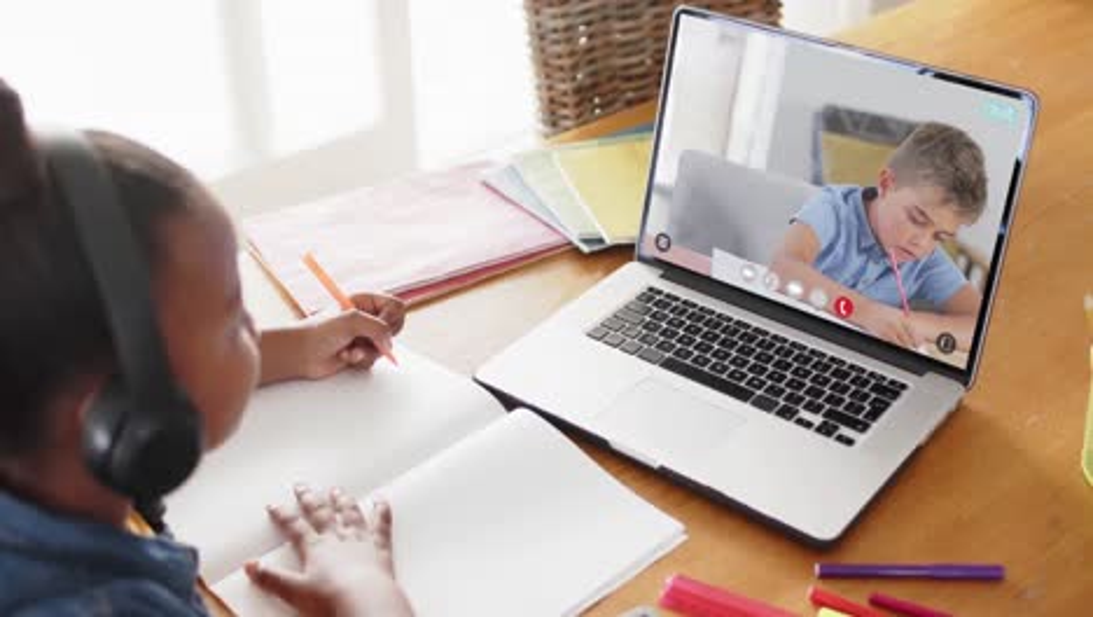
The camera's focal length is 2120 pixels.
**In this picture, how far from the camera is the orange pencil @ (339, 295)? Tell me briefly.**
Roughly 1.75 m.

**Need to know the nearer one: the headphone ear cup @ (141, 442) or the yellow notebook cover. Answer in a sentence.**
That's the headphone ear cup.

**I want to know how far the black headphones is from the camera. Tell me briefly.**
About 1.20 m.

